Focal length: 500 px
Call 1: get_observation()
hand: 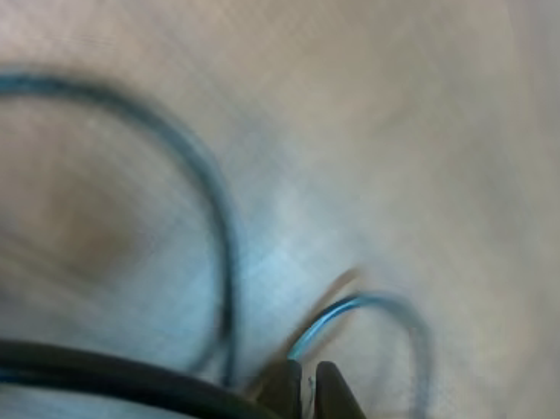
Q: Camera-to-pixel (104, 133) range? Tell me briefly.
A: Its depth is about 9.1 cm.
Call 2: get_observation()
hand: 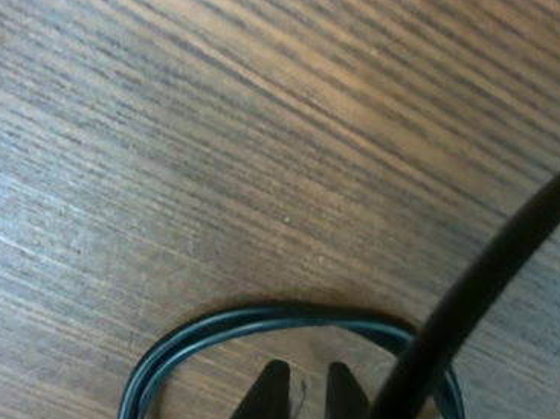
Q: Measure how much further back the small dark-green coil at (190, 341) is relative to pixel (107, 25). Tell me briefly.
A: About 2.2 cm.
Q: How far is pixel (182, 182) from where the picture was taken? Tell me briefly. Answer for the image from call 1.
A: Looks like 10.3 cm.
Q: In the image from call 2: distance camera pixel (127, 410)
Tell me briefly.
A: Its depth is about 12.4 cm.
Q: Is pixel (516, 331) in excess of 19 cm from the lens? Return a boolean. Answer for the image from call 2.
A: false
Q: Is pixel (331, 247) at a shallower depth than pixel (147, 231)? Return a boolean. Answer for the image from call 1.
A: false
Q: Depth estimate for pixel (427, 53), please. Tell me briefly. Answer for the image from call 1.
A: Around 13.3 cm.
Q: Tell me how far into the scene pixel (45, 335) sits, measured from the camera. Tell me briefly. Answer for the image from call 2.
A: Close to 12.1 cm.
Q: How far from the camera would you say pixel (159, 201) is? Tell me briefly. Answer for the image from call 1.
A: It's about 10.1 cm away.
